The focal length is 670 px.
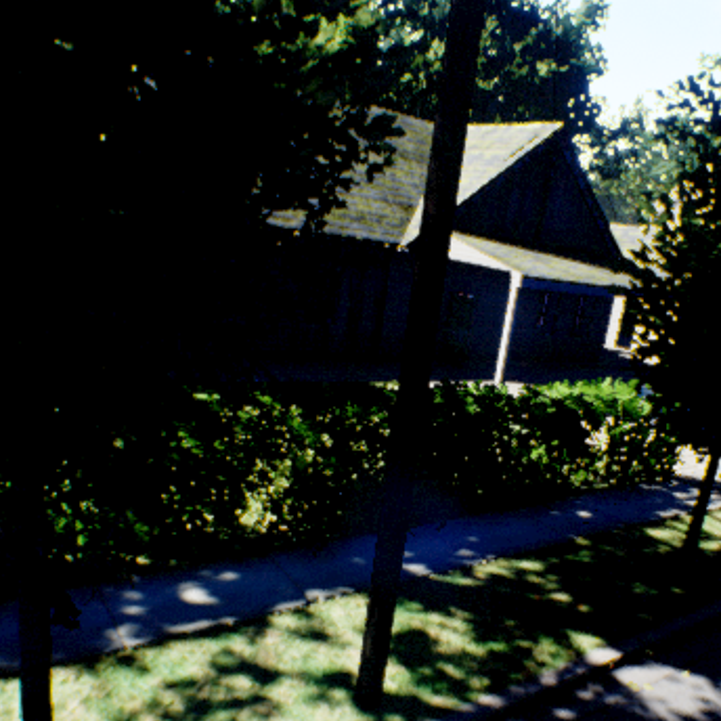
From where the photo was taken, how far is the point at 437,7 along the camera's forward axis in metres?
74.0

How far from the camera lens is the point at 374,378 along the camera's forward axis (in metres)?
17.9

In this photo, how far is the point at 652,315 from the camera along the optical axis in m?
7.88

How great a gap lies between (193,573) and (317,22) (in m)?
6.11

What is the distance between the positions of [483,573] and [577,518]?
2675 mm

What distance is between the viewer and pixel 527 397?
10.5 metres

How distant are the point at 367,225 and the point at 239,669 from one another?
15.2 m

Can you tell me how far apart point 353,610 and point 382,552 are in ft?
6.60

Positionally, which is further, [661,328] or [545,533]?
[545,533]

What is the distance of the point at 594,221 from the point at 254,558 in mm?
20158

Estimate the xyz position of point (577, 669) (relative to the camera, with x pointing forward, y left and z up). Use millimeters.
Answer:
(6026, -2098, -2983)

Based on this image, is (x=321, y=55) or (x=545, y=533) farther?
(x=545, y=533)

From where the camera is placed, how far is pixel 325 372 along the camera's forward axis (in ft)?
58.8

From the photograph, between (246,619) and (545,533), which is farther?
(545,533)

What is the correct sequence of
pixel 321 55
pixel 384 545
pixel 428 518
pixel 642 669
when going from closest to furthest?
pixel 321 55
pixel 384 545
pixel 642 669
pixel 428 518

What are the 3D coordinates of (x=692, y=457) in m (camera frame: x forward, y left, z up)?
(14.00, -7.46, -2.17)

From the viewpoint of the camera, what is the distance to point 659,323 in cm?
777

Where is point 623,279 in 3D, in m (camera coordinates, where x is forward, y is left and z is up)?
(20.01, -8.18, 2.48)

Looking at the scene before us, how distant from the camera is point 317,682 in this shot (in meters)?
5.63

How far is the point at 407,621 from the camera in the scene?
6.63 m

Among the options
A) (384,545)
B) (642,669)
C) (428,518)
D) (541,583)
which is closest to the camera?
(384,545)

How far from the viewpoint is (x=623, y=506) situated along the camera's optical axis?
409 inches

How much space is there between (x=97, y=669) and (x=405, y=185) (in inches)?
724
